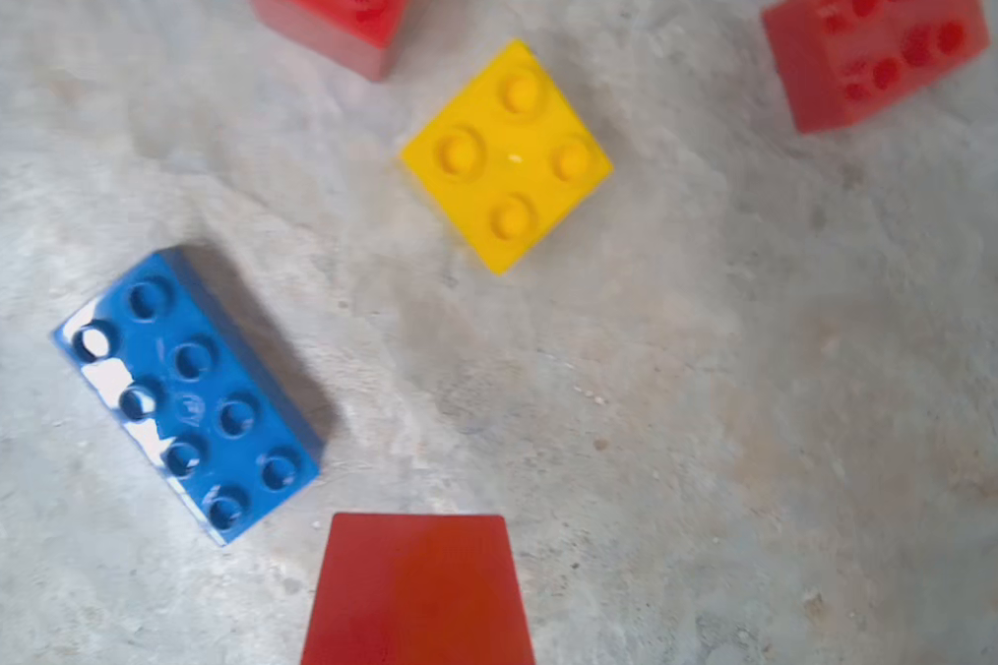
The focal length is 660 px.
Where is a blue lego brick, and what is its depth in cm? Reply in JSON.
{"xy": [157, 347], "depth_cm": 15.7}
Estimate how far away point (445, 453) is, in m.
0.186
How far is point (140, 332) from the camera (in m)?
0.156
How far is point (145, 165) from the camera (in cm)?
16.6
